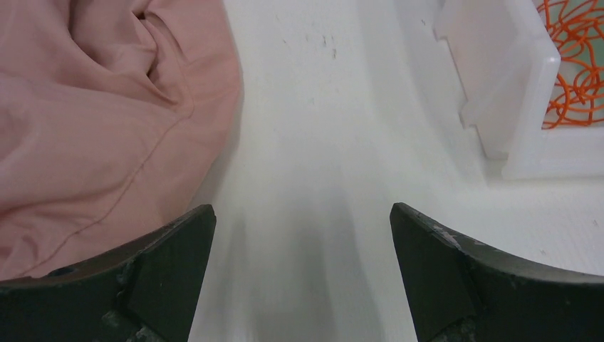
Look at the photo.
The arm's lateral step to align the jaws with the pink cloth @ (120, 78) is 11.1 centimetres left.
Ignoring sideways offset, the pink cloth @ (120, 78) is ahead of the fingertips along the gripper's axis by 8.3 centimetres.
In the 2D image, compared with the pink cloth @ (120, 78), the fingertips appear lower.
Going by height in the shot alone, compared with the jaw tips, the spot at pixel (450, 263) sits lower.
